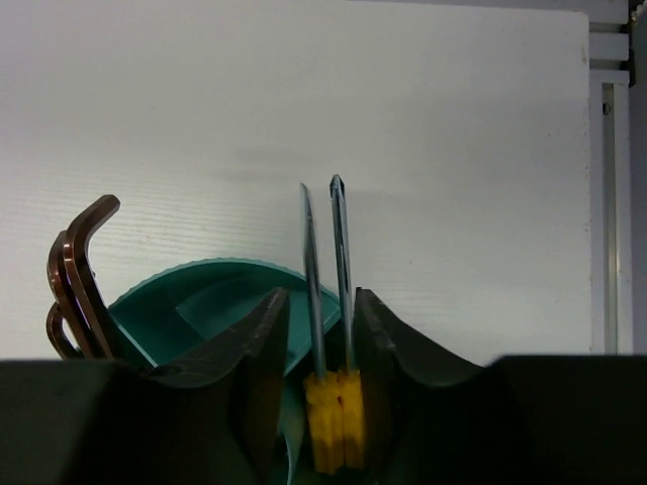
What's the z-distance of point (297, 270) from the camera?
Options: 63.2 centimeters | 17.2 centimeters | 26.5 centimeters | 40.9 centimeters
26.5 centimeters
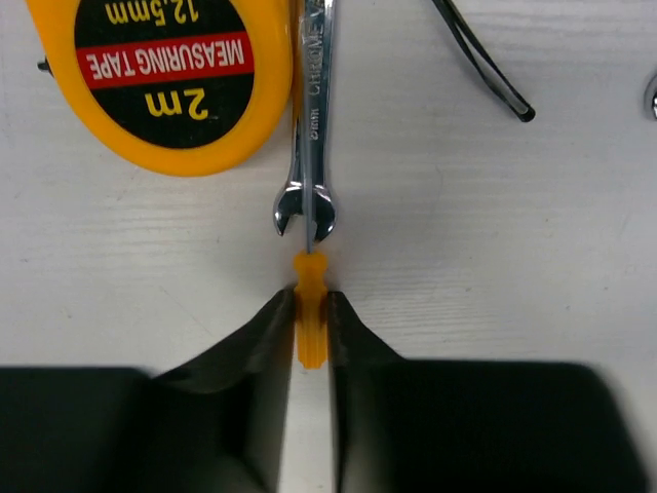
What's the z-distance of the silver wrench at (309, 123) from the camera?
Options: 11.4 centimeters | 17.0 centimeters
11.4 centimeters
